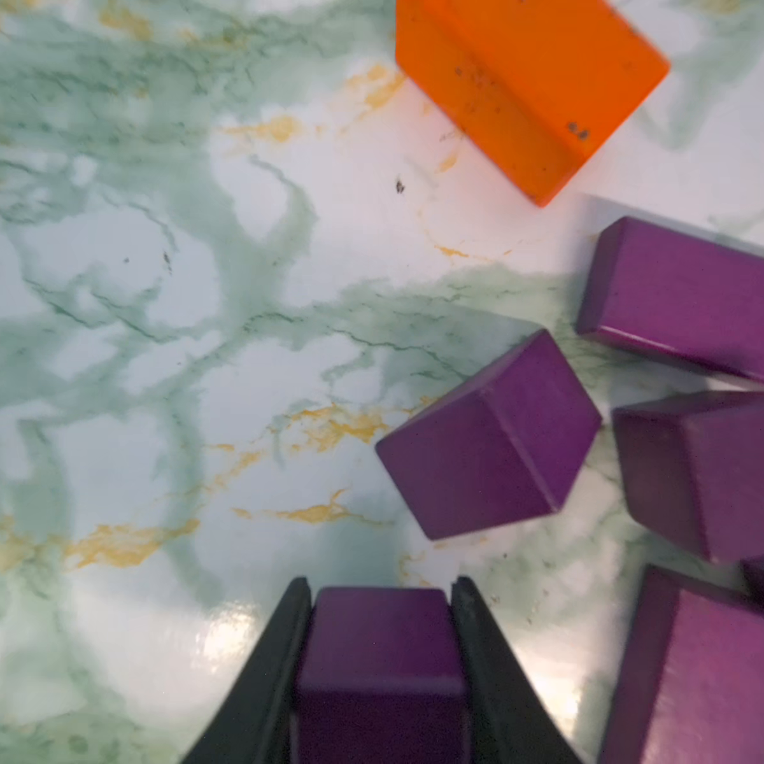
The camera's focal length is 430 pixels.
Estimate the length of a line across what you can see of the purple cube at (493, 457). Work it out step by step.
True size ≈ 5.4 cm
Edge pixels: (413, 513), (587, 393)
Size in pixels = √((587 − 413)² + (513 − 393)²) = 211 px
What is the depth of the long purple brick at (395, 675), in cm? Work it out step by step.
True size ≈ 2.7 cm
Edge pixels: (297, 675), (463, 675)
Size in pixels = 463 − 297 = 166 px
Distance from the camera = focal length × true size ÷ size in pixels = 430 × 2.7 ÷ 166 = 7.0 cm
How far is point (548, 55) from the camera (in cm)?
9.5
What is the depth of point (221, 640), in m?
0.12
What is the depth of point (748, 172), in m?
0.12
